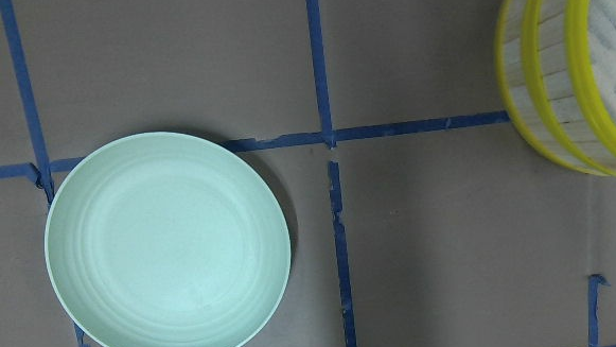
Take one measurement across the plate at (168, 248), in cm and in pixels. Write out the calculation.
True size: about 20.6 cm
Opposite edges: (45, 249), (291, 249)
Apparent size = 291 - 45 = 246 px
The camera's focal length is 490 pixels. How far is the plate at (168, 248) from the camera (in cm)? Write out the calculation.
Depth = focal length * true size / apparent size = 490 * 20.6 / 246 = 41.0 cm
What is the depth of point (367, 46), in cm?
41.9
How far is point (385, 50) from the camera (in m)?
0.422
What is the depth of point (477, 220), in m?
0.460
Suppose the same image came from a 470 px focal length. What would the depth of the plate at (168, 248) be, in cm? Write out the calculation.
Depth = focal length * true size / apparent size = 470 * 20.6 / 246 = 39.4 cm
